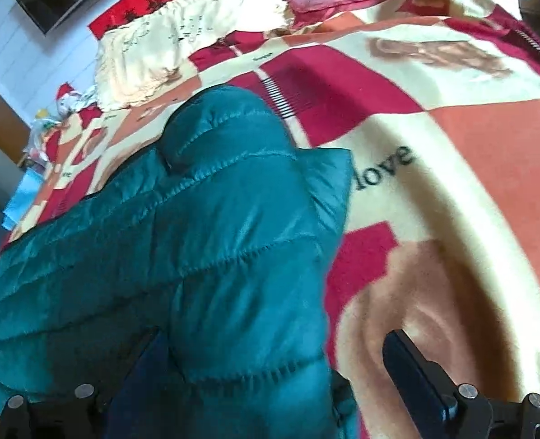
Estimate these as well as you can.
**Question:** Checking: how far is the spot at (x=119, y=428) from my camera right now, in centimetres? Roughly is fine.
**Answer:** ~5 centimetres

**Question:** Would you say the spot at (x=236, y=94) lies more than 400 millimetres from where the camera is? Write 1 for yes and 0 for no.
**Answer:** 0

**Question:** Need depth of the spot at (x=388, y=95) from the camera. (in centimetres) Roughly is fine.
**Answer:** ~25 centimetres

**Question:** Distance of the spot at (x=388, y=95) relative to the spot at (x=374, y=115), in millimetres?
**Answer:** ~49 millimetres

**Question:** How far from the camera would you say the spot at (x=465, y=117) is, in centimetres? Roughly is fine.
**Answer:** ~21 centimetres

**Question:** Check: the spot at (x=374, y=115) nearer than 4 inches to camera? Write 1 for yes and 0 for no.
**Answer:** 0

